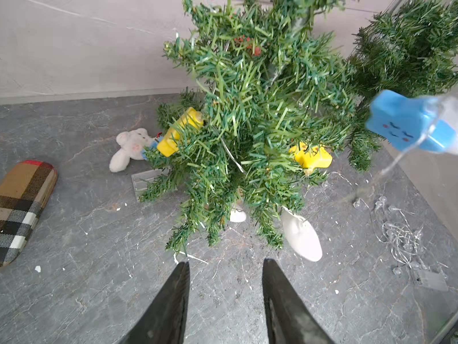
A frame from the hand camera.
**How much lateral travel brings the tool tip in line with the blue star?**
From here, 14.0 cm to the right.

**How far is the white plush bunny from the end of the gripper fingers?**
It's 35.9 cm.

**How far away is the plaid case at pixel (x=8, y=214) from the hand's fingertips?**
38.1 cm.

**What's the camera's distance to the blue star?**
About 14.9 cm from the camera.

